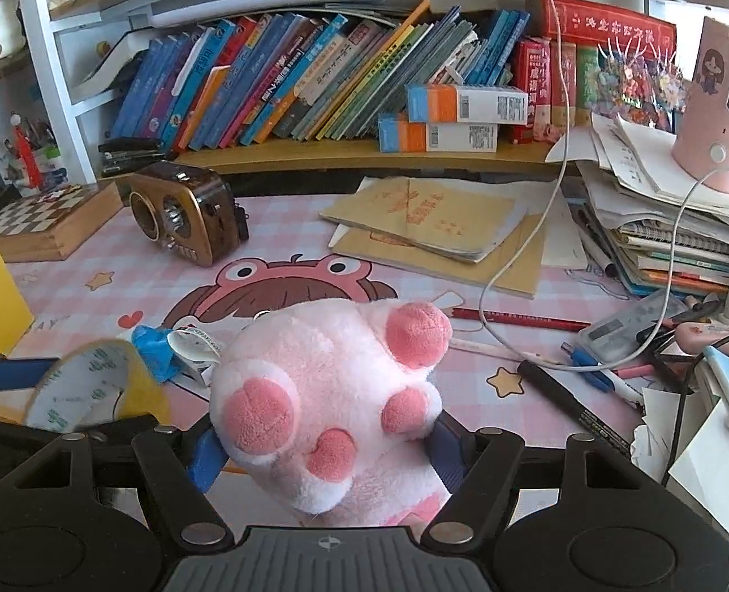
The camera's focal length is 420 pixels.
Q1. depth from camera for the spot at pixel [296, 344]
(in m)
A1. 0.114 meters

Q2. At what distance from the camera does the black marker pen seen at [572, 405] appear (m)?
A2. 0.235 meters

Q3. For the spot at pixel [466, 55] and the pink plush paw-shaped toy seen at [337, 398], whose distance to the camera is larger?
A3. the spot at pixel [466, 55]

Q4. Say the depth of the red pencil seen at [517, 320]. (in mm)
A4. 304 millimeters

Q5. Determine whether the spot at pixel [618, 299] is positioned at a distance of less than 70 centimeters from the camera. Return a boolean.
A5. true

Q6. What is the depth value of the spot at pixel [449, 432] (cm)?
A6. 10.7 centimeters

